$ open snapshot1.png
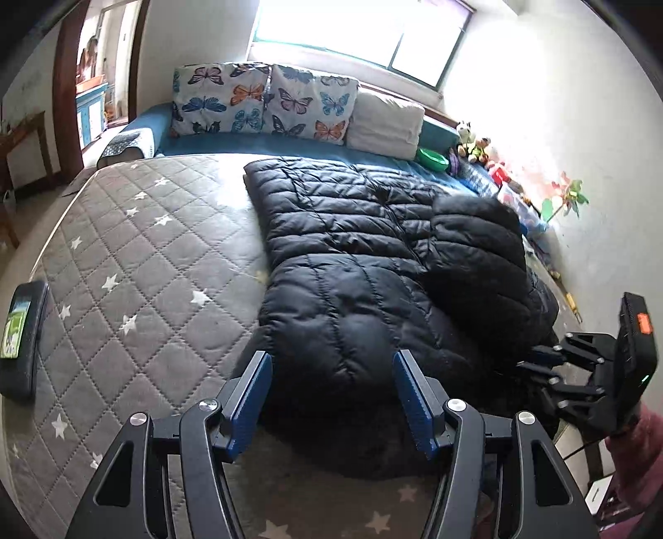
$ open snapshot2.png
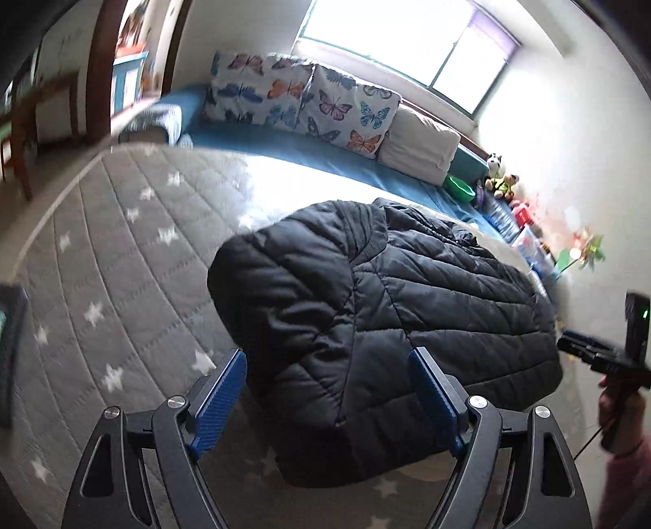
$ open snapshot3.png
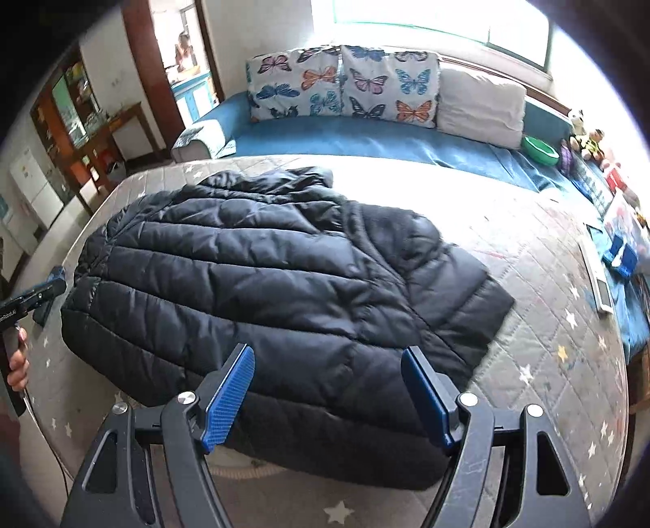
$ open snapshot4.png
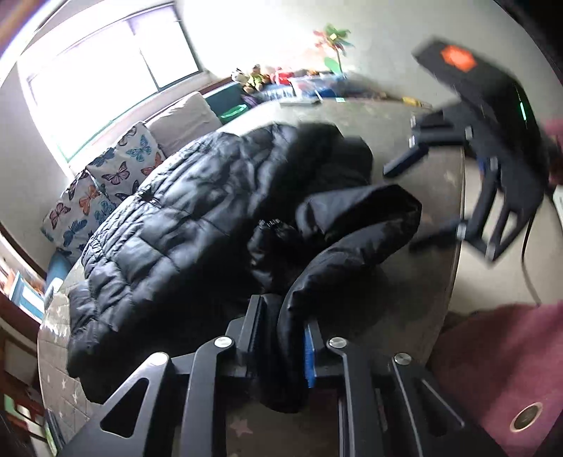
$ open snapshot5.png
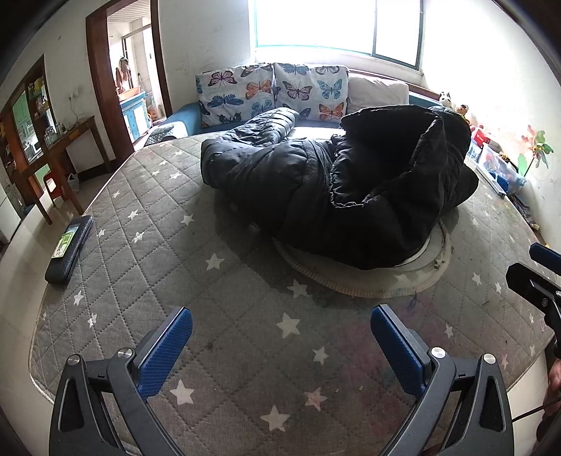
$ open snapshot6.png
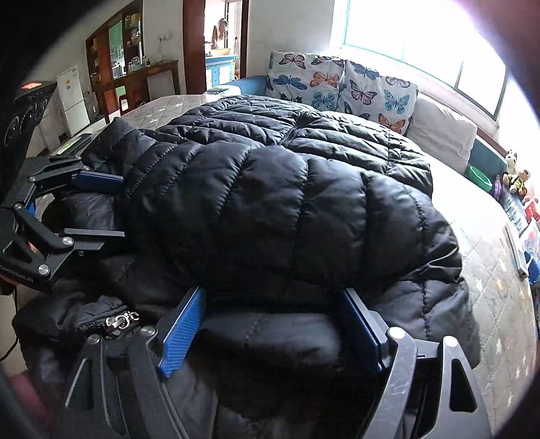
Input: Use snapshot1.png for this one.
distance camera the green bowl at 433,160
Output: The green bowl at 433,160 sits about 1.634 metres away.
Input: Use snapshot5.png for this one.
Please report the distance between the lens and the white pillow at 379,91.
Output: About 1.308 metres.
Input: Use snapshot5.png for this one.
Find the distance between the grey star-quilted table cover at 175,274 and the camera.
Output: Its depth is about 0.246 metres.
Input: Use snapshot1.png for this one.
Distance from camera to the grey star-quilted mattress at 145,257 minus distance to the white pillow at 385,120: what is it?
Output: About -1.224 metres.
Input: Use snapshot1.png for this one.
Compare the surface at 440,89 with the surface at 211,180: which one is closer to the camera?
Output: Going with the surface at 211,180.
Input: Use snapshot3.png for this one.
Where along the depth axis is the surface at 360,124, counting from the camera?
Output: Depth: 1.203 metres.
